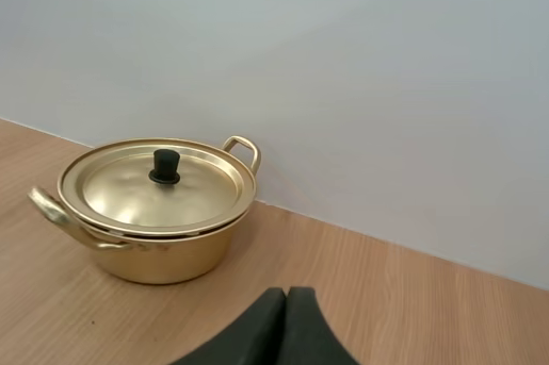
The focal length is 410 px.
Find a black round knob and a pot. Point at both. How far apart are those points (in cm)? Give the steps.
Black round knob: at (166, 159), depth: about 36.7 cm
Pot: at (157, 206), depth: about 34.5 cm
Offset across the image: about 4.2 cm
Depth offset = 36.7 - 34.5 = 2.2 cm
Straight-line distance = sqrt(offset across the image^2 + depth offset^2) = sqrt(4.2^2 + 2.2^2) = 4.7 cm
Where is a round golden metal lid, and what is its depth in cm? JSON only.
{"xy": [114, 187], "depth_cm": 35.4}
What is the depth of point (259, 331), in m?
0.085
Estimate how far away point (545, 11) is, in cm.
36.7
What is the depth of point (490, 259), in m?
0.498
